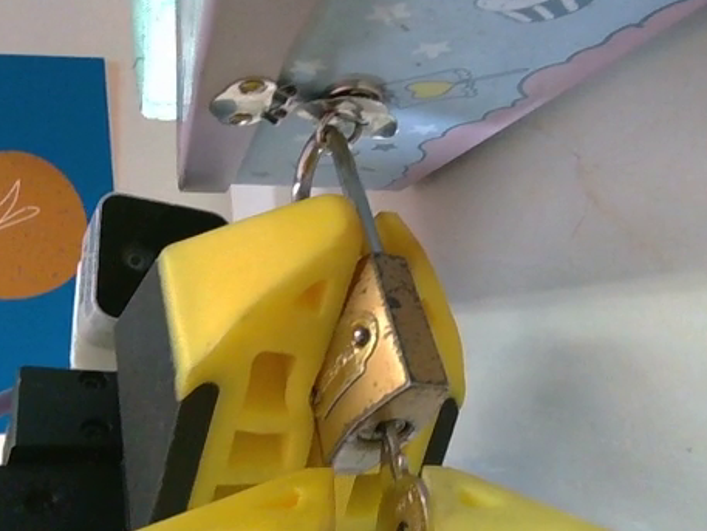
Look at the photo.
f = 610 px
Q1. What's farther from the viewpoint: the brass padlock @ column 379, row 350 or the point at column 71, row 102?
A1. the point at column 71, row 102

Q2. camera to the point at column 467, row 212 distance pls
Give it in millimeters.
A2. 184 millimeters

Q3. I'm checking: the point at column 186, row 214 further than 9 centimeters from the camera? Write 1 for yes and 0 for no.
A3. 1

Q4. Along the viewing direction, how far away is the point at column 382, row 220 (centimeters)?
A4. 11.2 centimeters

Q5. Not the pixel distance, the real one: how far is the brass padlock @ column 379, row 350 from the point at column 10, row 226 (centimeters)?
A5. 69.9 centimeters

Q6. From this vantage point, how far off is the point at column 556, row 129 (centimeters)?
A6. 14.1 centimeters

